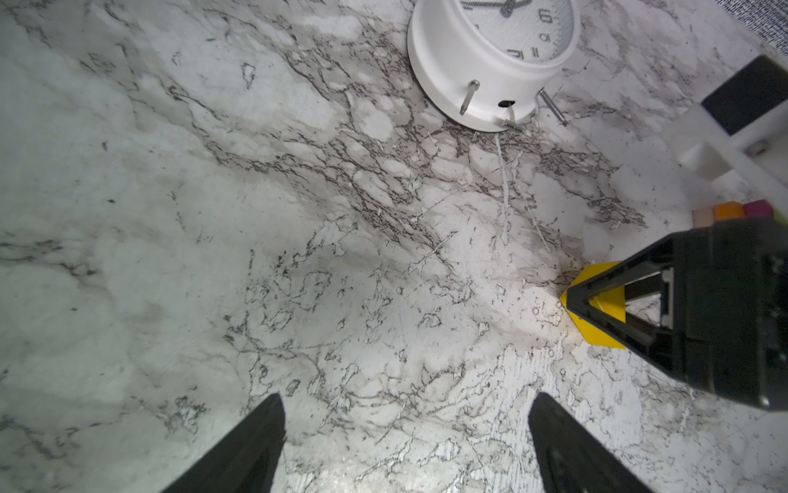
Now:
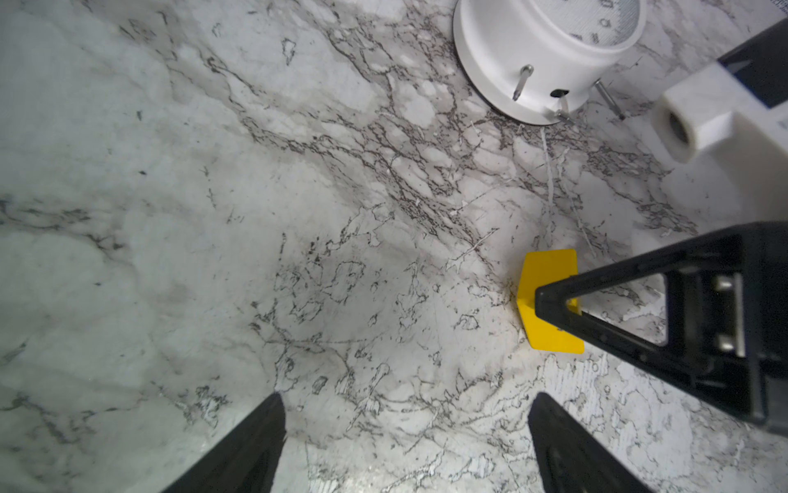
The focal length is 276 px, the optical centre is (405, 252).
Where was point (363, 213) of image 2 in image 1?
[327, 225]
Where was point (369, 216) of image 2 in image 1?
[334, 228]
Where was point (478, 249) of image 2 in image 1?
[438, 252]
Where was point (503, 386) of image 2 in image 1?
[466, 376]
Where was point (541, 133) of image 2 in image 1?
[496, 139]
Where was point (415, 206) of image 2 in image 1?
[377, 216]
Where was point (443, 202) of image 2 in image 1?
[404, 210]
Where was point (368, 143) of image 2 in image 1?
[330, 159]
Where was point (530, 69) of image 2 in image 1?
[476, 84]
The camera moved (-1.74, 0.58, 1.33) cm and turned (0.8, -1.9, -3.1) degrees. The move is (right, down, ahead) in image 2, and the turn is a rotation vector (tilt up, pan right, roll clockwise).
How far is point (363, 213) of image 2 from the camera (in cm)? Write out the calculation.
Match in image 1: (327, 225)
Lens distortion: small
Without the rotation = (327, 225) rotated by (-0.8, 1.9, 3.1) degrees = (338, 225)
Parallax in x = 338 − 363 = -25 px
Pixels from centre = 338 − 405 = -67 px
Depth = (focal length × move right − pixels from centre × move ahead) / parallax = (276 × (-1.74) − (-67) × 1.33) / (-25) = (-480.24 − (-89.11)) / (-25) = -391.13 / (-25) = 15.6 cm
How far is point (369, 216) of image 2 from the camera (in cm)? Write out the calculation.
Match in image 1: (334, 228)
Lens distortion: small
Without the rotation = (334, 228) rotated by (-0.8, 1.9, 3.1) degrees = (345, 229)
Parallax in x = 345 − 369 = -24 px
Pixels from centre = 345 − 405 = -60 px
Depth = (focal length × move right − pixels from centre × move ahead) / parallax = (276 × (-1.74) − (-60) × 1.33) / (-24) = (-480.24 − (-79.8)) / (-24) = -400.44 / (-24) = 16.7 cm
